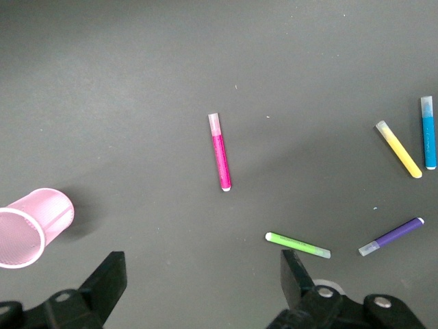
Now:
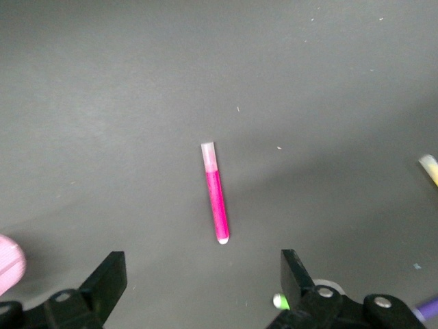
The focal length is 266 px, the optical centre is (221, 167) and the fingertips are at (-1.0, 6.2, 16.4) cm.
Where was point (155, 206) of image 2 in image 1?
[174, 164]
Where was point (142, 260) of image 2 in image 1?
[164, 207]
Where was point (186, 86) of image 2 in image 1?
[196, 70]
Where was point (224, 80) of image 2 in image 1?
[225, 65]
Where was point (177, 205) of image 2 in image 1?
[191, 162]
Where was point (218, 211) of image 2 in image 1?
[222, 166]
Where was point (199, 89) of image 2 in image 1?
[206, 72]
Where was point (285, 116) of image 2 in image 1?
[273, 92]
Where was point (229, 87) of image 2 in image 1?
[229, 70]
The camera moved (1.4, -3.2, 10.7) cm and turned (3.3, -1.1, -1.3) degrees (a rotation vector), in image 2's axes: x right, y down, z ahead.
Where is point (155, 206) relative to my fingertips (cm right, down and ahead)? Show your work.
Same point in image 1: (174, 164)
Lens distortion: small
With the camera's turn undone = (174, 164) rotated by (-3.3, 1.1, 1.3) degrees = (179, 178)
Parallax in y = 178 - 206 = -28 px
Pixels from centre = 178 - 167 = 11 px
Depth = (focal length * move down - pixels from centre * move ahead) / parallax = (266 * (-3.2) - 11 * 10.7) / (-28) = (-851.2 - 117.7) / (-28) = -968.9 / (-28) = 34.6 cm
Right of the camera = (x - centre x) * depth / focal length = (155 - 221) * 34.6 / 266 = -8.6 cm
Down from the camera = (y - centre y) * depth / focal length = (206 - 167) * 34.6 / 266 = 5.1 cm
From the fingertips = (right, down, depth) - fingertips = (-8.6, 5.1, 34.6) - (-1.0, 6.2, 16.4) = (-7.6, -1.1, 18.2) cm
Between the fingers? no
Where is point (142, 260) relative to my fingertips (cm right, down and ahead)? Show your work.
Same point in image 1: (164, 207)
Lens distortion: small
With the camera's turn undone = (164, 207) rotated by (-3.3, 1.1, 1.3) degrees = (168, 221)
Parallax in y = 221 - 260 = -39 px
Pixels from centre = 221 - 167 = 54 px
Depth = (focal length * move down - pixels from centre * move ahead) / parallax = (266 * (-3.2) - 54 * 10.7) / (-39) = (-851.2 - 577.8) / (-39) = -1429 / (-39) = 36.6 cm
Right of the camera = (x - centre x) * depth / focal length = (142 - 221) * 36.6 / 266 = -10.9 cm
Down from the camera = (y - centre y) * depth / focal length = (260 - 167) * 36.6 / 266 = 12.8 cm
From the fingertips = (right, down, depth) - fingertips = (-10.9, 12.8, 36.6) - (-1.0, 6.2, 16.4) = (-9.9, 6.6, 20.2) cm
Between the fingers? no
